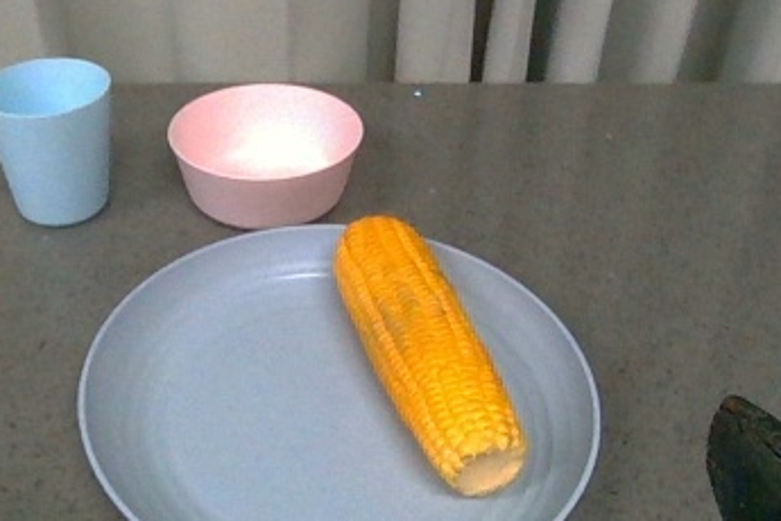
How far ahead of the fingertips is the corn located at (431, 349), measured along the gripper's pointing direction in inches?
Along where the gripper points, the separation between its tips and the corn located at (431, 349) is 9.1 inches.
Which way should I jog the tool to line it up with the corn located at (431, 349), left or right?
Relative to my fingers, the corn located at (431, 349) is on my right.
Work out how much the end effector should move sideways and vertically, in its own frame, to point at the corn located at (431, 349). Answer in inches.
Aligning the claw with the corn located at (431, 349) in the gripper's frame takes 2.5 inches to the right and 6.7 inches down.
